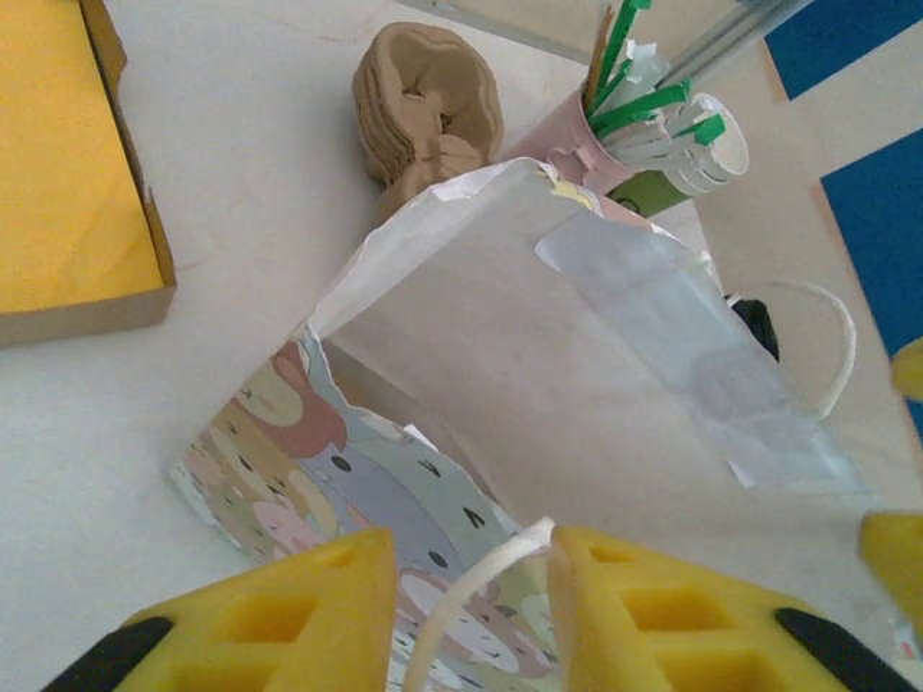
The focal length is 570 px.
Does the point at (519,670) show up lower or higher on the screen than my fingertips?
lower
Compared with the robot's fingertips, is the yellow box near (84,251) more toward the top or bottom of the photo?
top
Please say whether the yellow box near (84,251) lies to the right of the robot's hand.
no
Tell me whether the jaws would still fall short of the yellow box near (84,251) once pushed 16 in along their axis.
no
